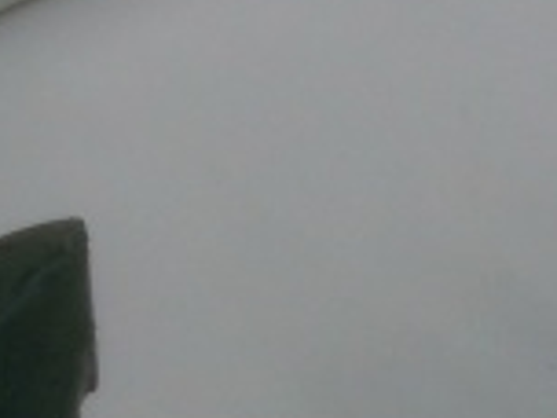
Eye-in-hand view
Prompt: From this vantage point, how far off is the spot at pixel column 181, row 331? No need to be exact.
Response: approx. 25 centimetres

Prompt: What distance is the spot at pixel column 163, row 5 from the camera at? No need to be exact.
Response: approx. 38 centimetres

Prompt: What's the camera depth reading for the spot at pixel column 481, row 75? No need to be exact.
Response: approx. 32 centimetres

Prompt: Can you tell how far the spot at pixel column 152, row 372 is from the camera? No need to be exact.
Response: approx. 24 centimetres

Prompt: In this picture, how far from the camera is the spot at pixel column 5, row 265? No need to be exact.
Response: approx. 9 centimetres

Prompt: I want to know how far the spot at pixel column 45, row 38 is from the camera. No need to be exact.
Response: approx. 37 centimetres

